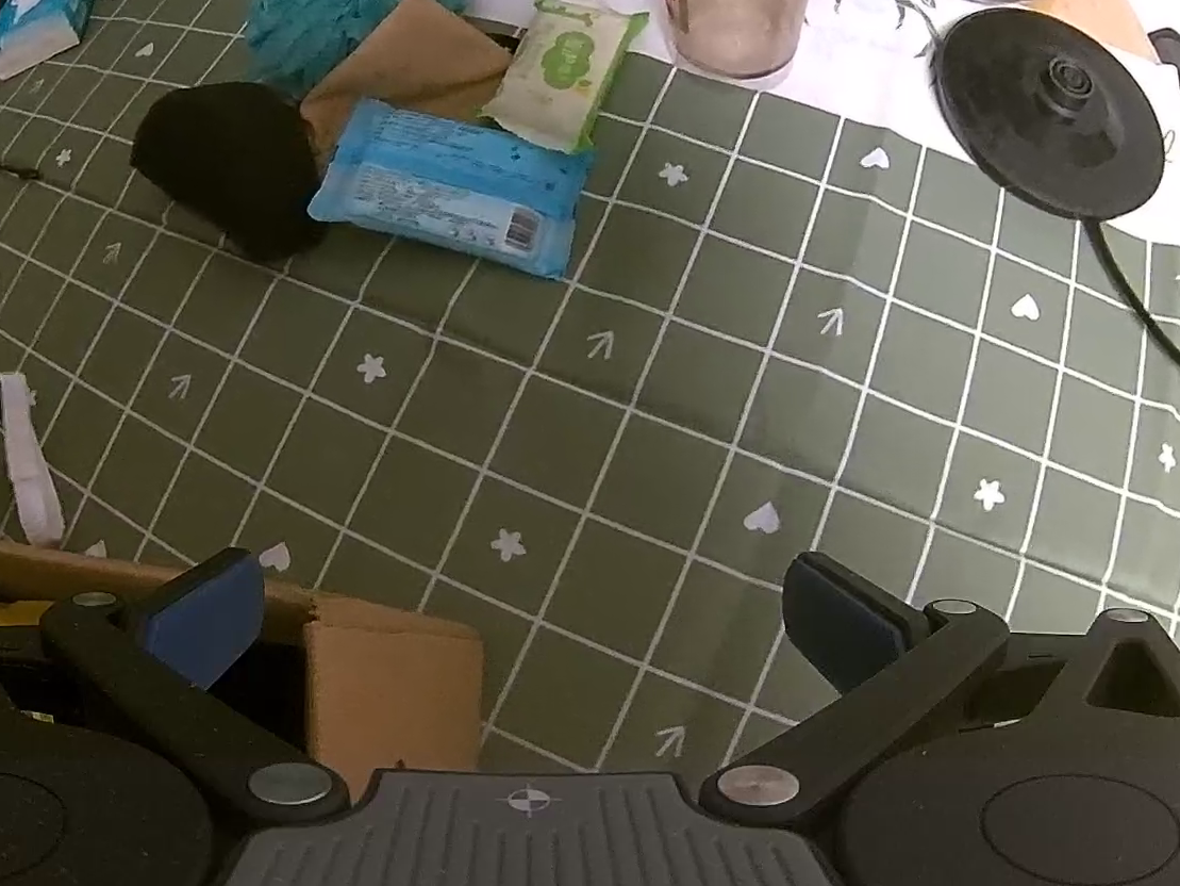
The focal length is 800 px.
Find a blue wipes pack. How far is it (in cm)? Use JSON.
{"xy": [475, 190], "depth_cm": 36.6}
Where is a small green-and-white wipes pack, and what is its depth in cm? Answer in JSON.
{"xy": [558, 79], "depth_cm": 37.9}
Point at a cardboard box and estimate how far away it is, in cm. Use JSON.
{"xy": [392, 679], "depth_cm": 19.6}
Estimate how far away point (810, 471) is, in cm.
31.3
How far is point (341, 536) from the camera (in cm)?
33.3
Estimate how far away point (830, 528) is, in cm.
30.3
